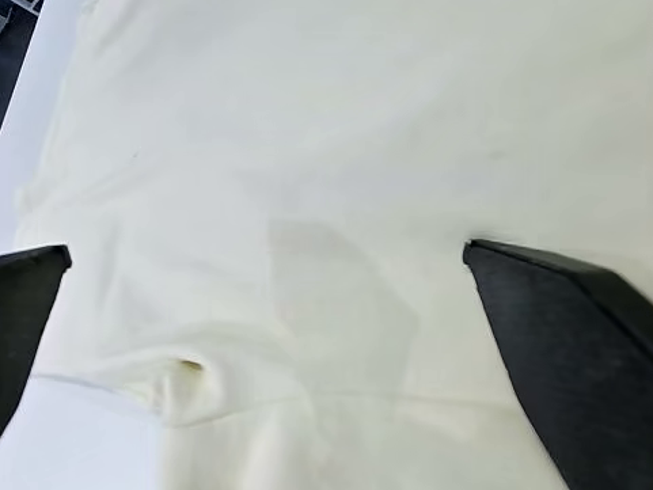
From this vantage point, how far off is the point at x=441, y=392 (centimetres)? about 10.2 cm
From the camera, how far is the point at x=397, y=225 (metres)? about 0.120 m
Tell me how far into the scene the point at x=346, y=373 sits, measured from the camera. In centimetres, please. about 11.8 cm
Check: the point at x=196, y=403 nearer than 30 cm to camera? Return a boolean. true
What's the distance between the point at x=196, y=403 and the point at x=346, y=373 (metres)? about 0.063 m
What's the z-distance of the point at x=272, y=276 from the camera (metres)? about 0.143 m
